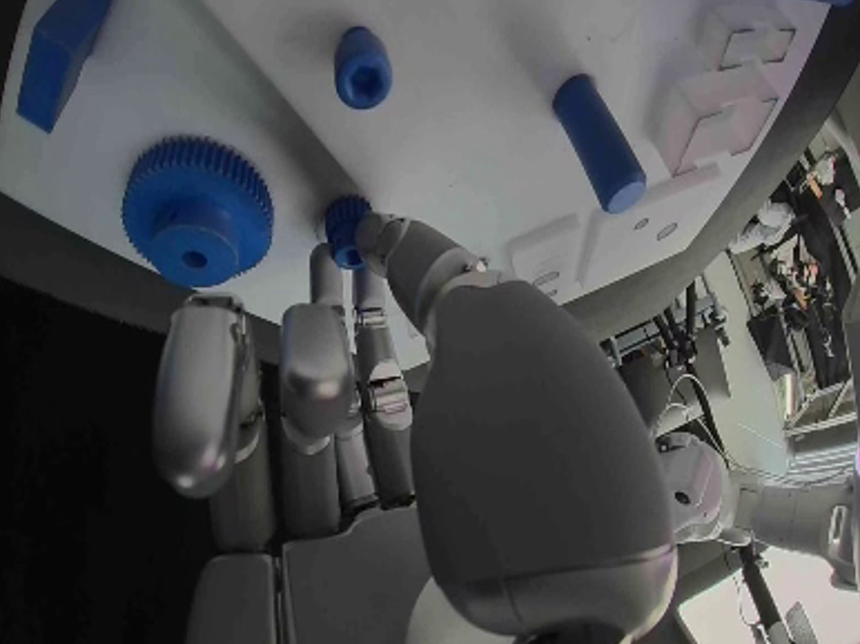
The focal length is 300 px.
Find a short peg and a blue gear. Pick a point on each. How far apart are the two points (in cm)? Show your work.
Short peg: at (362, 65), depth ≈ 5.2 cm
Blue gear: at (199, 208), depth ≈ 7.8 cm
Difference across the image ≈ 6.4 cm
Depth difference = 7.8 - 5.2 = 2.6 cm
Straight-line distance = √(difference across the image² + depth difference²) = √(6.4² + 2.6²) = 6.9 cm
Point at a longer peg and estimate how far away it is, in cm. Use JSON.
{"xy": [600, 141], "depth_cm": 7.3}
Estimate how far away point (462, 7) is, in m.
0.056
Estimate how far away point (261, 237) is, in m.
0.105
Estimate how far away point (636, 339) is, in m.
1.330
